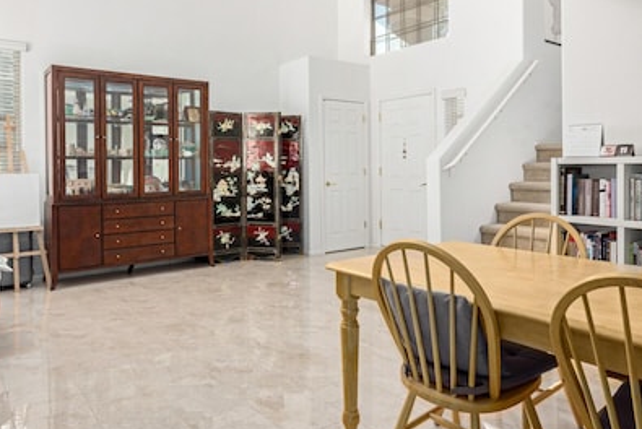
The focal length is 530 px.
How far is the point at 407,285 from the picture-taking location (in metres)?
1.70

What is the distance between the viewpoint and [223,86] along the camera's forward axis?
20.8 ft

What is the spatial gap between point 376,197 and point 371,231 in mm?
471

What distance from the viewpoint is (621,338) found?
1.28 meters

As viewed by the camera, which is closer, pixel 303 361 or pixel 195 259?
pixel 303 361

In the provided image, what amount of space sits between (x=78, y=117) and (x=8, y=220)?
3.63 ft

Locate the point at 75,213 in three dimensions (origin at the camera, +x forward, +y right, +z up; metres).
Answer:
(4.97, -2.29, 0.02)

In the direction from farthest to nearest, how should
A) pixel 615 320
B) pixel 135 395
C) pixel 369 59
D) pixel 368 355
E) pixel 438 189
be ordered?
pixel 369 59 > pixel 438 189 > pixel 368 355 > pixel 135 395 > pixel 615 320

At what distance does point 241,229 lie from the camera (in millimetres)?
6307

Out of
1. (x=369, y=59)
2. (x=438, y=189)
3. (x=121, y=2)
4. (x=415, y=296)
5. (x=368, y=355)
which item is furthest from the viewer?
(x=369, y=59)

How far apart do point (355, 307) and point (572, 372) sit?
0.94 metres

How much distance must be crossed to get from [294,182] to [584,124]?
3.51m

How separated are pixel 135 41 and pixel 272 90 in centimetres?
181

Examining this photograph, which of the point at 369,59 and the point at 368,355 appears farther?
the point at 369,59

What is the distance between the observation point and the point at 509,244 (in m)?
4.68

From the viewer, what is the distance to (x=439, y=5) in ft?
20.6

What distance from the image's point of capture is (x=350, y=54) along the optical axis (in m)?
7.27

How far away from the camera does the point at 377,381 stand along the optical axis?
9.44 feet

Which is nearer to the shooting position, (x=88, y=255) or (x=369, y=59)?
(x=88, y=255)

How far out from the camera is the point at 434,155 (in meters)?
4.57

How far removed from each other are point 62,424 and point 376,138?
5294 mm

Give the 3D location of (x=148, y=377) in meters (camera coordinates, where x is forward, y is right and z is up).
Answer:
(2.94, -0.93, -0.87)

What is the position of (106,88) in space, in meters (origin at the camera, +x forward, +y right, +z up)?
(5.10, -2.09, 1.23)
